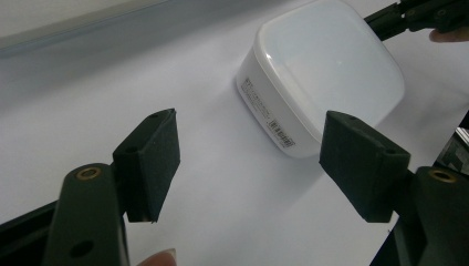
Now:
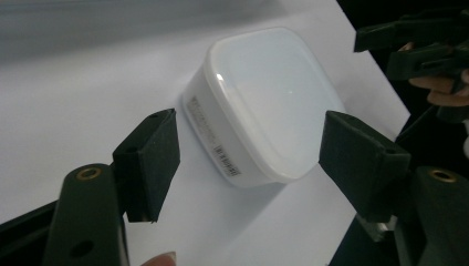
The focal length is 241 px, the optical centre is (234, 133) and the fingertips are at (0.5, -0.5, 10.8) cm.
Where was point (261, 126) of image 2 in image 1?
[312, 98]
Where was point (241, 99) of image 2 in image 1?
[291, 74]
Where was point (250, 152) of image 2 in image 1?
[303, 123]
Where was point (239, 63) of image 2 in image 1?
[286, 41]
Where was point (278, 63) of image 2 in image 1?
[325, 35]
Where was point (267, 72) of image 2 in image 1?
[314, 45]
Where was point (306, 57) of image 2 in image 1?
[356, 24]
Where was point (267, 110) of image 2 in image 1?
[317, 82]
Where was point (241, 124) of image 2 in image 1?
[293, 98]
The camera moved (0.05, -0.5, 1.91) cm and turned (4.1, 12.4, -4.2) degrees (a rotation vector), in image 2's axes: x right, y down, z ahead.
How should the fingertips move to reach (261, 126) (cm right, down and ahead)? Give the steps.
Match in image 1: (312, 98)
Lens distortion: small
Corrected for the turn = (312, 98) rotated by (-4.1, -12.4, 4.2) degrees = (259, 120)
Shift in y = 120 - 126 = -6 px, too small to triangulate
Depth by eye ≈ 15.9 cm
Right of the camera = (x - centre x) × depth / focal length = (261 - 234) × 15.9 / 241 = 1.8 cm
Down from the camera = (y - centre y) × depth / focal length = (126 - 133) × 15.9 / 241 = -0.5 cm
From the fingertips = (right, down, depth) - fingertips = (1.8, -0.5, 15.9) - (0.5, -0.5, 10.8) = (1.3, 0.0, 5.1) cm
If I closed now, would that point be between the fingertips? no
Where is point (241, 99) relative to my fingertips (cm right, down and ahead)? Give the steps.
Match in image 1: (291, 74)
Lens distortion: small
Corrected for the turn = (291, 74) rotated by (-4.1, -12.4, 4.2) degrees = (241, 96)
Shift in y = 96 - 99 = -3 px, too small to triangulate
Depth by eye ≈ 15.8 cm
Right of the camera = (x - centre x) × depth / focal length = (241 - 234) × 15.8 / 241 = 0.5 cm
Down from the camera = (y - centre y) × depth / focal length = (99 - 133) × 15.8 / 241 = -2.2 cm
From the fingertips = (right, down, depth) - fingertips = (0.5, -2.2, 15.8) - (0.5, -0.5, 10.8) = (0.0, -1.7, 5.0) cm
If I closed now, would that point be between the fingertips? no
